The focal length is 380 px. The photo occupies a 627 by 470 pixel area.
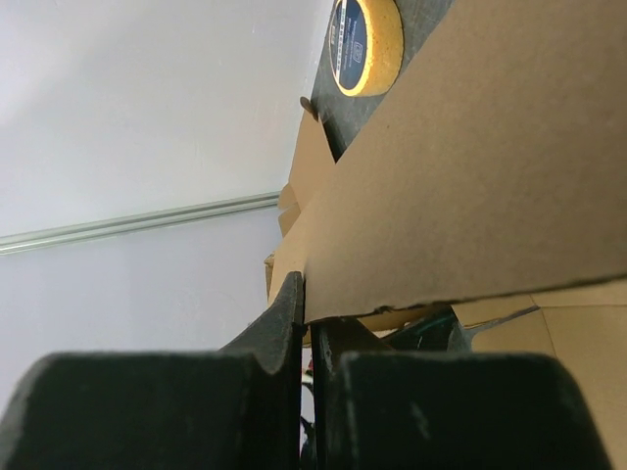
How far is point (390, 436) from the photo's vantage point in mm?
30

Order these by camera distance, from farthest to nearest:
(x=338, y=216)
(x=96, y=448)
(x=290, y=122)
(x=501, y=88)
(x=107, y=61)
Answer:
(x=290, y=122), (x=107, y=61), (x=338, y=216), (x=501, y=88), (x=96, y=448)

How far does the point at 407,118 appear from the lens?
0.090 meters

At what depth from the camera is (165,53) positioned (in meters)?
0.555

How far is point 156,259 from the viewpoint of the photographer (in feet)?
2.873

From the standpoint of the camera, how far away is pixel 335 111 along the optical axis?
58.7cm

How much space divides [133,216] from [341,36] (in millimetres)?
664

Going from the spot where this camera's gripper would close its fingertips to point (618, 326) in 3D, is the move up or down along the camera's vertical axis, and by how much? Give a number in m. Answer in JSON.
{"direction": "down", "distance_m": 0.040}

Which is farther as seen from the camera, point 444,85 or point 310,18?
point 310,18

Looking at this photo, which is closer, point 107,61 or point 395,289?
point 395,289

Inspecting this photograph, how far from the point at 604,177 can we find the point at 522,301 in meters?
0.297

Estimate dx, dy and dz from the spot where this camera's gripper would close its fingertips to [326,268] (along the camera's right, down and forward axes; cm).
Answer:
(0.7, -0.8, -3.0)

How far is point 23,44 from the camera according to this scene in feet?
1.612

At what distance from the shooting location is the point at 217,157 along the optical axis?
791mm

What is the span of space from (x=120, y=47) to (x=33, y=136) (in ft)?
0.759

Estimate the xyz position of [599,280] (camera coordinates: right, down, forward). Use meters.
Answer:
(0.031, 0.005, 0.041)

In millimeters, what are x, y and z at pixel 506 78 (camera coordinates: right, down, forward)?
(31, -25, 60)

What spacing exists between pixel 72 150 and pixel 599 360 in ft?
2.555

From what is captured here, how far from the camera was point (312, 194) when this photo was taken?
764mm

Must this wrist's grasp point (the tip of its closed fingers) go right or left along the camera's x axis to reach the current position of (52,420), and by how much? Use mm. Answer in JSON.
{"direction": "left", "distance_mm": 19}

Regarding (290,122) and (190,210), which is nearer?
(290,122)

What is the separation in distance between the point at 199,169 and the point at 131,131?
0.172 metres

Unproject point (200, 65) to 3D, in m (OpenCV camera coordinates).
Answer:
(-0.173, -0.264, 0.589)

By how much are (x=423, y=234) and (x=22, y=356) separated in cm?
92.8

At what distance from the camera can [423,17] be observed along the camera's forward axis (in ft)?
1.169

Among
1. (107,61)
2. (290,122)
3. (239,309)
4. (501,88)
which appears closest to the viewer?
(501,88)

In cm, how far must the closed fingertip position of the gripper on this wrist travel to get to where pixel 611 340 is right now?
22.8
